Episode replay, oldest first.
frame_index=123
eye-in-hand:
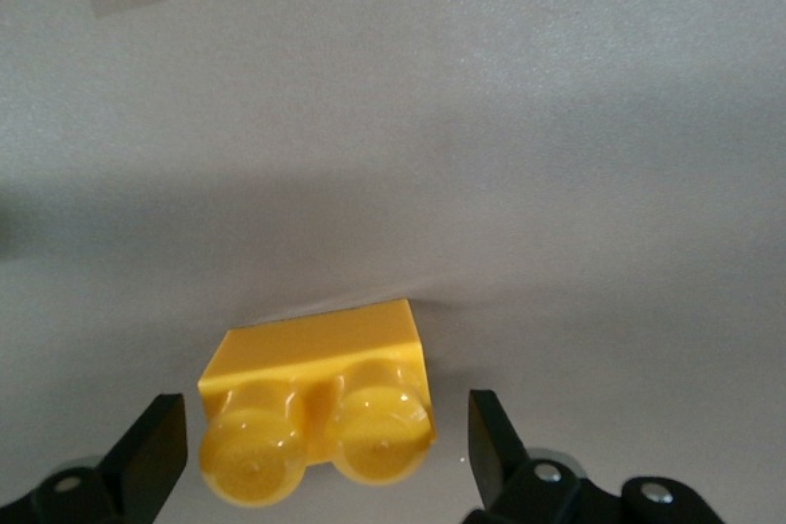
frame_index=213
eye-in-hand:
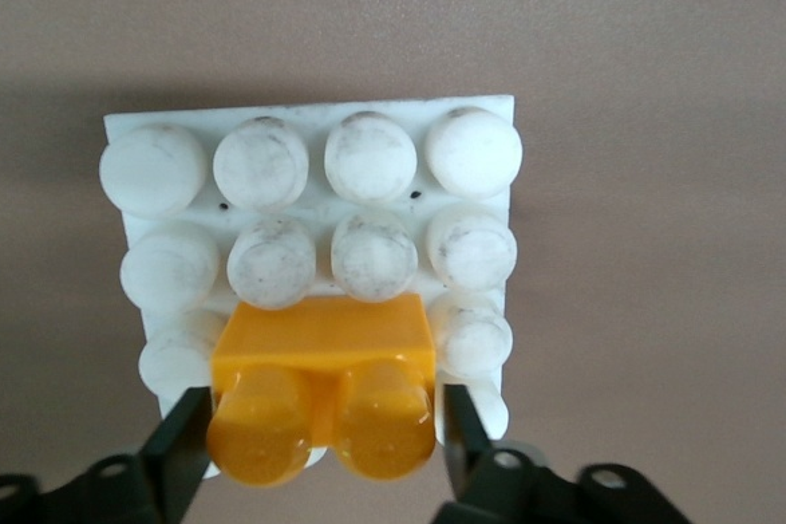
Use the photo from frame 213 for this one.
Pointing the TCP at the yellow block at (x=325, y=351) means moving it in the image up.
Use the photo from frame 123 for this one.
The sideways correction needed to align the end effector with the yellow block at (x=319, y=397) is 1 mm to the left.
